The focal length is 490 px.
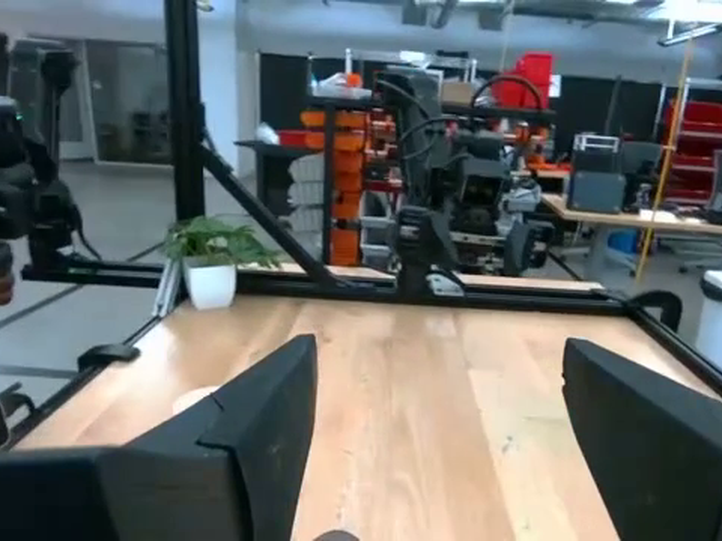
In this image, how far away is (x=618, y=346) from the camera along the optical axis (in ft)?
2.220

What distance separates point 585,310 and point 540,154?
1.824 m

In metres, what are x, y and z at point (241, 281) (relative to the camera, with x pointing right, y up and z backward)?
(-0.195, -0.019, -0.818)

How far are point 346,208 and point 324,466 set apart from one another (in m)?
2.635

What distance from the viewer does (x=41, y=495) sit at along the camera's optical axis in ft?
0.119

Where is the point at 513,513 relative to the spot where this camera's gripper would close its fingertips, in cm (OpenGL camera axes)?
(10.3, -17.3, -26.7)

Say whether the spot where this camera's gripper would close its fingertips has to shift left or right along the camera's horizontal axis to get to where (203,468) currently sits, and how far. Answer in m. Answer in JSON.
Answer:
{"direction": "left", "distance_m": 0.036}

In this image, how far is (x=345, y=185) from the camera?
294.6 centimetres

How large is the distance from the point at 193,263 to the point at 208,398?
2.314ft

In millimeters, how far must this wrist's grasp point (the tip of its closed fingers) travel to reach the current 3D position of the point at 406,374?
489

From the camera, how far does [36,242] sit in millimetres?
823

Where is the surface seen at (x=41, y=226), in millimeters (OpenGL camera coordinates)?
(-506, 70, -807)

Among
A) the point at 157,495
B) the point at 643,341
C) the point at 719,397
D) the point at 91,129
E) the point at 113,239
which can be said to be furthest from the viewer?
the point at 91,129

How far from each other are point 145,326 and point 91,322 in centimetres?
233.6

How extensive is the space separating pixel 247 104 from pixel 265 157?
0.938 metres

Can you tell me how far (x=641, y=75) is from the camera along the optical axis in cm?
485.0

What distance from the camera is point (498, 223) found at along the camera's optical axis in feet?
1.871

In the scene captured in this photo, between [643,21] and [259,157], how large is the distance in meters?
4.101

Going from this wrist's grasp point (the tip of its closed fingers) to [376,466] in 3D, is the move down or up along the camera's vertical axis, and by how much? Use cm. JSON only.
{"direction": "down", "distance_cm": 15.3}

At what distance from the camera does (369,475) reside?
41.4 centimetres

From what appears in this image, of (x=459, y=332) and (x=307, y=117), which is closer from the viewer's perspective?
(x=459, y=332)

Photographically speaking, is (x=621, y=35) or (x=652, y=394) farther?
(x=621, y=35)

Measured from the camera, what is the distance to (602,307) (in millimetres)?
789

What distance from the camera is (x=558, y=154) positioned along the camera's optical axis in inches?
199.86

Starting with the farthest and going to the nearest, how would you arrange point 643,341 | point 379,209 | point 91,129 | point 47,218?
point 91,129 → point 379,209 → point 47,218 → point 643,341

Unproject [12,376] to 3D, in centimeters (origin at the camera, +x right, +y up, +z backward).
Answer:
(-147.3, -45.1, -215.7)

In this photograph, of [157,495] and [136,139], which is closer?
[157,495]
